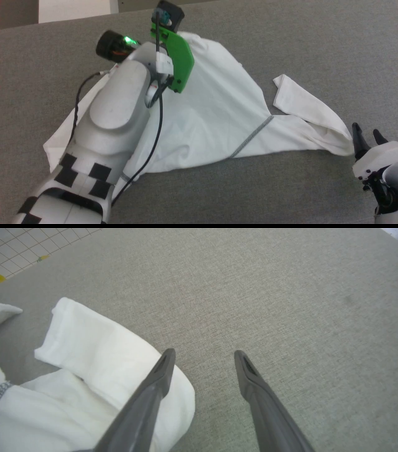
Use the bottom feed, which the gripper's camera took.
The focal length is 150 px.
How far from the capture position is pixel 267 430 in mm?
60

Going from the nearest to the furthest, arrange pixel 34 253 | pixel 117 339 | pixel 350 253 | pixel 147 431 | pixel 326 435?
pixel 147 431 < pixel 326 435 < pixel 117 339 < pixel 350 253 < pixel 34 253

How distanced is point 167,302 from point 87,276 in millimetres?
127

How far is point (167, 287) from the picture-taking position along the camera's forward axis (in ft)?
0.54

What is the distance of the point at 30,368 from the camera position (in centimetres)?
14.5

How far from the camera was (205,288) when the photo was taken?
6.31 inches

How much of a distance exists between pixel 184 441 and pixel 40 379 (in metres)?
0.14

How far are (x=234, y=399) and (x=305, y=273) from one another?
0.484 feet

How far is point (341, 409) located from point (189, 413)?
111 mm

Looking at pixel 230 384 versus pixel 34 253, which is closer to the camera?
pixel 230 384

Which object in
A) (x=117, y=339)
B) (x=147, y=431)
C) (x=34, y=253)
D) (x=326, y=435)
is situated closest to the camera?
(x=147, y=431)

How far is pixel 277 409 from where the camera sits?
6.3 cm

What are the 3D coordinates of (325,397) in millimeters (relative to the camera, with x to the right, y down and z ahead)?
(94, 43, 112)

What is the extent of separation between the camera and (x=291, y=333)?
0.13m

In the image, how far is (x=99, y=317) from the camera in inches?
5.80

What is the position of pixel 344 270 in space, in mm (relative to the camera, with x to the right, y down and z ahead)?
(154, -74, 155)

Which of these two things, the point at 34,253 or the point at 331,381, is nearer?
the point at 331,381

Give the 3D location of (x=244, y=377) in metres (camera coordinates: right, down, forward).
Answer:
(0.025, 0.021, 0.084)

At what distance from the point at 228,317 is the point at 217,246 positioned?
4.05 inches

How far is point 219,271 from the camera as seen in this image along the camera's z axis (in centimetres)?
16.8

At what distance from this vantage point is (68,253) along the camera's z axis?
0.762 feet

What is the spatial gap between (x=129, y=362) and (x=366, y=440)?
0.19 metres

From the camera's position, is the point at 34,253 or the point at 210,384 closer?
the point at 210,384
